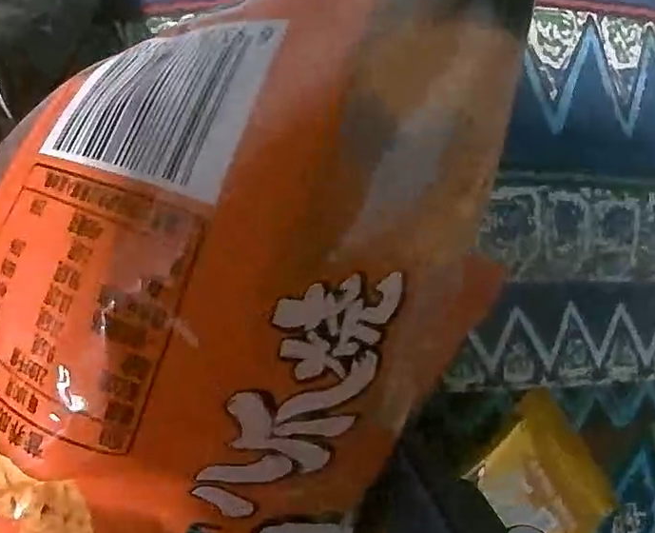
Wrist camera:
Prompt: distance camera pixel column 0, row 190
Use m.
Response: 0.07

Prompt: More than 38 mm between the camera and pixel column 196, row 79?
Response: Yes.

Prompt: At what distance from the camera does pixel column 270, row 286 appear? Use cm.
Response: 6

